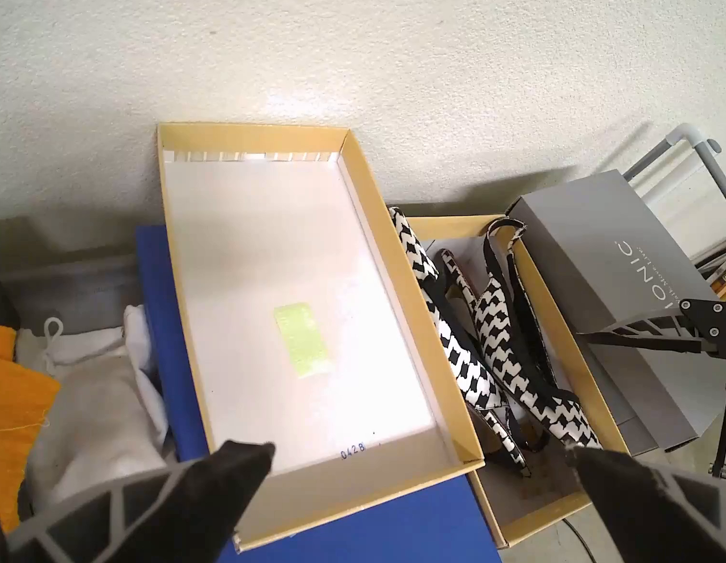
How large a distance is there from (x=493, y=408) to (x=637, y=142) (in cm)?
45.8

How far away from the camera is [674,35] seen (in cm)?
40.5

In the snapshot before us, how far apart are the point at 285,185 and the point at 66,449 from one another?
23.9cm

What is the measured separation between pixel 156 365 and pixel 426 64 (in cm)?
29.6

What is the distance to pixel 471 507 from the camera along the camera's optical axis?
287mm

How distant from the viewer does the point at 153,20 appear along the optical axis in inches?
10.47

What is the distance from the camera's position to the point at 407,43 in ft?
1.116

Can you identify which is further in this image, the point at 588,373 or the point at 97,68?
the point at 588,373

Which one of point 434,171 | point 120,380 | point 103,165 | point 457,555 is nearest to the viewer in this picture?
point 457,555

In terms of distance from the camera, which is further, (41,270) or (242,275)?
(41,270)

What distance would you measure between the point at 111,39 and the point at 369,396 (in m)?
0.264

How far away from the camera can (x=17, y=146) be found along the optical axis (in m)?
0.302

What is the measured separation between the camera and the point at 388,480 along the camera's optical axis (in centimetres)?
26.9

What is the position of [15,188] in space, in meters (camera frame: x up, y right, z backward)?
(0.071, -0.255, -0.332)

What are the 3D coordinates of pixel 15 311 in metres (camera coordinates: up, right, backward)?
(-0.019, -0.266, -0.345)

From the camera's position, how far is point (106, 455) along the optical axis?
10.28 inches

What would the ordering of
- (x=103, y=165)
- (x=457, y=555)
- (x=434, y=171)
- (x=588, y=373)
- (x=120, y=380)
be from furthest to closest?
(x=434, y=171) → (x=588, y=373) → (x=103, y=165) → (x=120, y=380) → (x=457, y=555)

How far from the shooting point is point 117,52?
0.275m

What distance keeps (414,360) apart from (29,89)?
0.975 ft

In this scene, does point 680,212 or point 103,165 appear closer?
point 103,165

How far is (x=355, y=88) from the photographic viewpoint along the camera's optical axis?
365 millimetres

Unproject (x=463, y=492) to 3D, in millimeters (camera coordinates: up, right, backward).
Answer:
(-139, 64, -290)

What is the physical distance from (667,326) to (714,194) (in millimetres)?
896
